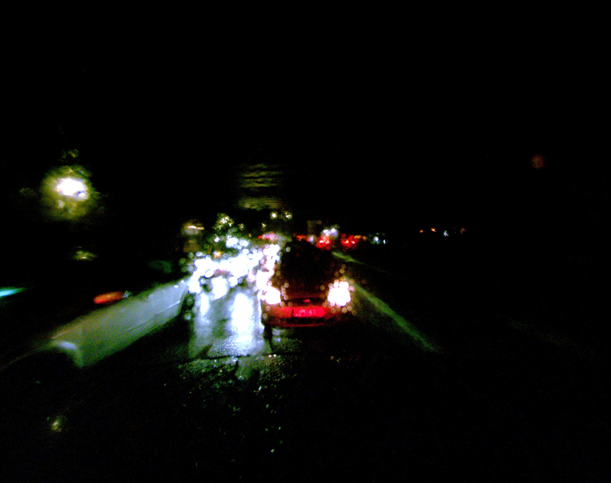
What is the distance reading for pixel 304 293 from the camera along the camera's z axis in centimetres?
370

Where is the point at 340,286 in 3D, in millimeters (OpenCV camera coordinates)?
(637, 793, 4016)

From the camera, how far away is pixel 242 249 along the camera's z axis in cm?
987

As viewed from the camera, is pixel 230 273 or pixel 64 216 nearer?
pixel 230 273

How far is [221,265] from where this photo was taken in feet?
26.8

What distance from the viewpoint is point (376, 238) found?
62.2m

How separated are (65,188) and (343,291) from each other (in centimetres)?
1474

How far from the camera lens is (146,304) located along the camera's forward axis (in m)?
3.21

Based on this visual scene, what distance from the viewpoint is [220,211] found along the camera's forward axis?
77.5 feet

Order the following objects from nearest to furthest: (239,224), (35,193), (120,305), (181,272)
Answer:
(120,305) → (181,272) → (35,193) → (239,224)

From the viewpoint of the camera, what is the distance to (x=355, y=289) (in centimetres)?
676

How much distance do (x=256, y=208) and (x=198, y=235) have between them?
7.93 meters

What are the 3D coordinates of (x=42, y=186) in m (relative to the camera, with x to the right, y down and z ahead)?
(-12.02, -2.59, 9.75)

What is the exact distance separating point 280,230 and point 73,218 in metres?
58.1

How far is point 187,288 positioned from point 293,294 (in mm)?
2287

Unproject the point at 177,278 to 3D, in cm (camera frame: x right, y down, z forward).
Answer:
(-257, 70, 428)

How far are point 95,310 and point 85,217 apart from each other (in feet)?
43.5

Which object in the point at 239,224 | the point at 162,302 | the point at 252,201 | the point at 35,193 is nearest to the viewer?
the point at 162,302

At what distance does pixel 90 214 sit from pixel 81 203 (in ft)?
2.30

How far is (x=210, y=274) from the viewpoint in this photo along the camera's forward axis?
26.3 ft

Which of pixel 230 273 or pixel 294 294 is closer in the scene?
pixel 294 294

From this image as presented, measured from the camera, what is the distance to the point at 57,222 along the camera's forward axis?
10.3 metres

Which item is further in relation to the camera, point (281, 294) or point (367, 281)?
point (367, 281)
